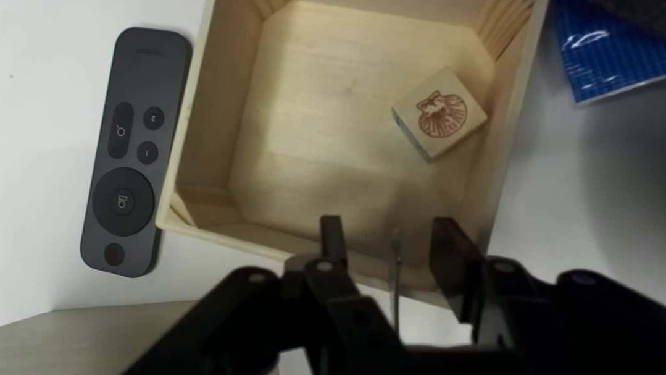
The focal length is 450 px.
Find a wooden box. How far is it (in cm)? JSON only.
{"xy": [321, 40], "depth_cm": 23.8}
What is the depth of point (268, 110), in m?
0.244
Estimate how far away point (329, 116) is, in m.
0.237
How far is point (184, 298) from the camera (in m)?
0.253
